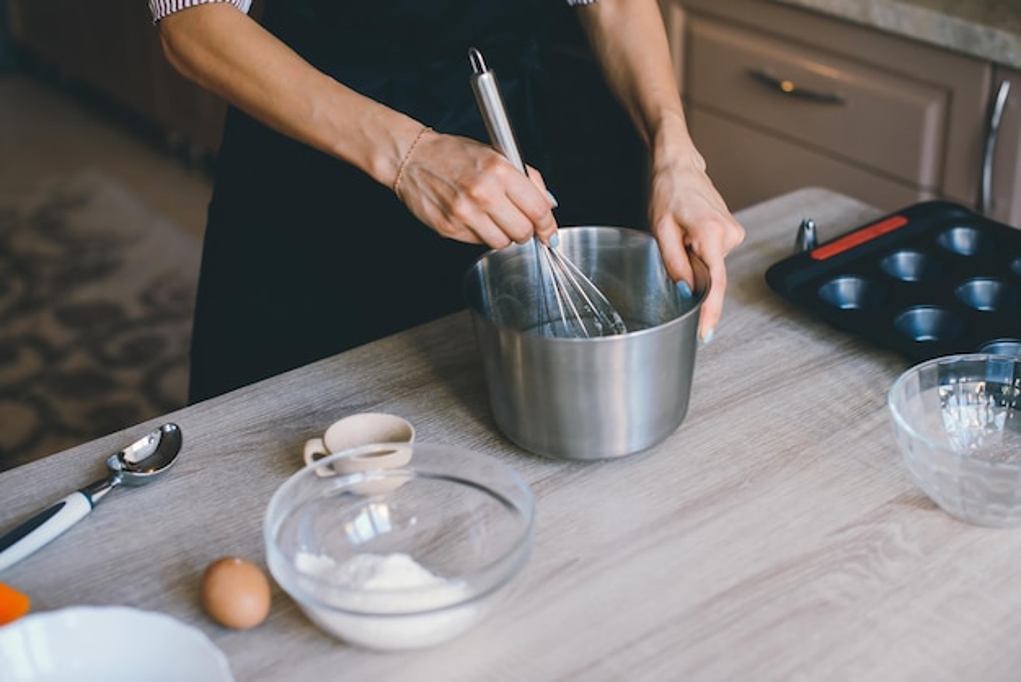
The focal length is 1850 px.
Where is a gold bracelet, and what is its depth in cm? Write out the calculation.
Position in the image: (405, 162)
Endpoints: (393, 193), (423, 126)
Apparent size = sqrt((423 - 393)**2 + (193 - 126)**2) = 73 px
True size ~ 6.0 cm
Depth = focal length * true size / apparent size = 1850 * 6.0 / 73 = 152.1 cm
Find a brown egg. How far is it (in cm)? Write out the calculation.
Position in the image: (235, 593)
Endpoints: (216, 560), (255, 625)
Apparent size = sqrt((255 - 216)**2 + (625 - 560)**2) = 76 px
True size ~ 5.2 cm
Depth = focal length * true size / apparent size = 1850 * 5.2 / 76 = 126.6 cm
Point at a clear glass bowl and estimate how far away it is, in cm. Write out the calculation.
Position in the image: (398, 544)
Endpoints: (268, 560), (532, 527)
Apparent size = sqrt((532 - 268)**2 + (560 - 527)**2) = 266 px
True size ~ 19.1 cm
Depth = focal length * true size / apparent size = 1850 * 19.1 / 266 = 132.8 cm
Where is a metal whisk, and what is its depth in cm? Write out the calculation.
Position in the image: (553, 266)
Endpoints: (468, 51), (589, 335)
Apparent size = sqrt((589 - 468)**2 + (335 - 51)**2) = 309 px
True size ~ 25.4 cm
Depth = focal length * true size / apparent size = 1850 * 25.4 / 309 = 152.1 cm
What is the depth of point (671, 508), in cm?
137.8
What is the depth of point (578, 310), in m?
1.55
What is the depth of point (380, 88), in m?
1.76
